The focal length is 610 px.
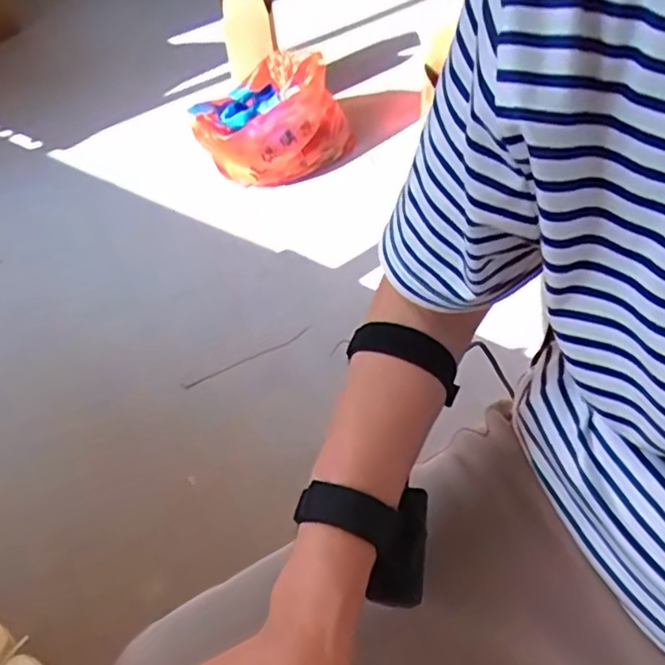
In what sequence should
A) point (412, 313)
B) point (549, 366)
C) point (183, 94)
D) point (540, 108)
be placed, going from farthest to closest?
point (183, 94)
point (549, 366)
point (412, 313)
point (540, 108)

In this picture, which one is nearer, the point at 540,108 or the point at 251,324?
the point at 540,108

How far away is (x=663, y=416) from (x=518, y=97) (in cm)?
15.4

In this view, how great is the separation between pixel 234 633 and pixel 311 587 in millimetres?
173

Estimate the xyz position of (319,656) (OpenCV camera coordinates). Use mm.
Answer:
(-6, 160, 301)

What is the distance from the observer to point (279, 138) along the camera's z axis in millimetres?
1487

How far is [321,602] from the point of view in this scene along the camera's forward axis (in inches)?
12.14

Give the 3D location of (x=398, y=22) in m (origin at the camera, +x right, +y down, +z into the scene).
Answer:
(0.221, -1.038, 2.047)

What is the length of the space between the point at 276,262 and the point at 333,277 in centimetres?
13.5

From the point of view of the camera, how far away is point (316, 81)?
1.545 meters

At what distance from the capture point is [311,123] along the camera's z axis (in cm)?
155.2

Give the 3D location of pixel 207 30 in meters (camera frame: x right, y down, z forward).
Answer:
(-0.521, -1.255, 2.538)

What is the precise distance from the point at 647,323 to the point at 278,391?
3.557 feet

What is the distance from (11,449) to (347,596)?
1.109 m

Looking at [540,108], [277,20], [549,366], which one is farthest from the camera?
[277,20]

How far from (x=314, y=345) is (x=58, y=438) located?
540 millimetres

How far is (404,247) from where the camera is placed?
13.72 inches

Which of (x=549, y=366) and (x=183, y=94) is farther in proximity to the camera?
(x=183, y=94)

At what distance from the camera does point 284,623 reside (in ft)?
1.039

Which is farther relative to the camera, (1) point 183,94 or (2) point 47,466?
(1) point 183,94

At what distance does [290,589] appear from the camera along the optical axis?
0.328 m

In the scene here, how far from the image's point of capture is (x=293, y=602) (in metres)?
0.320

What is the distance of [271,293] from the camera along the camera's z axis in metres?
1.278
